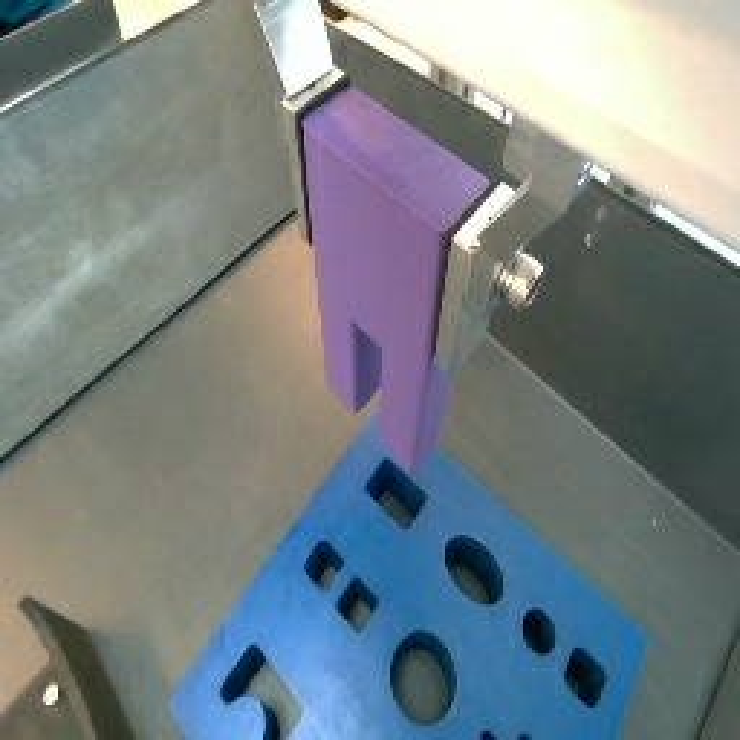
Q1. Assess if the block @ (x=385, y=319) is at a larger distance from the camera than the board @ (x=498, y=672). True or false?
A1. False.

